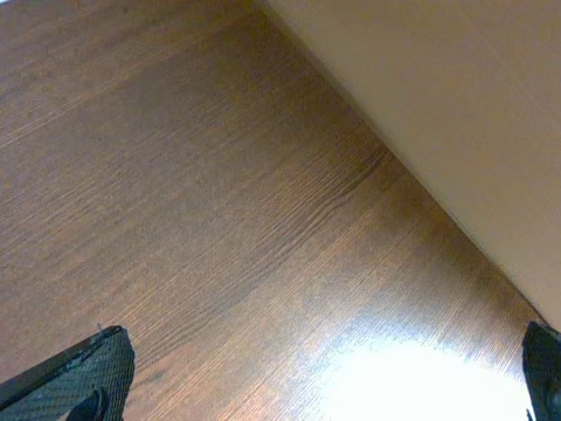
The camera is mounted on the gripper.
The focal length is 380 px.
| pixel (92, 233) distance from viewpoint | 16in. |
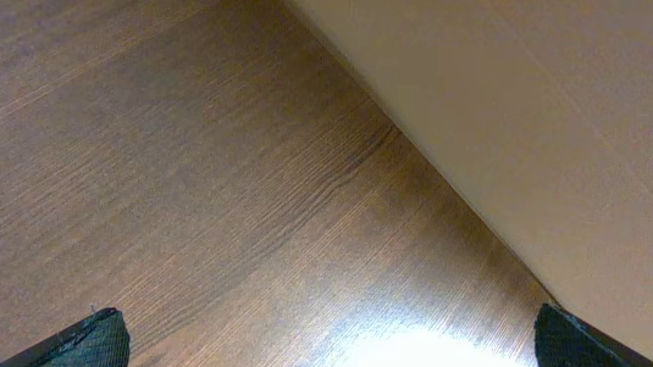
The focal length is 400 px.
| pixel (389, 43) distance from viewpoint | 19in. |
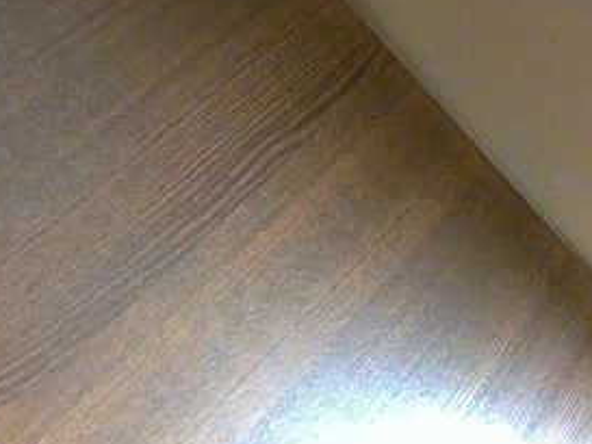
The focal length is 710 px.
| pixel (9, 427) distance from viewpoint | 15in. |
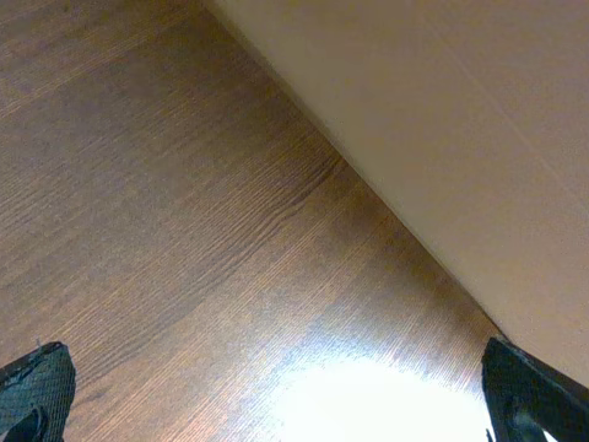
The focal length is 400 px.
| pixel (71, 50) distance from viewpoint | 17in. |
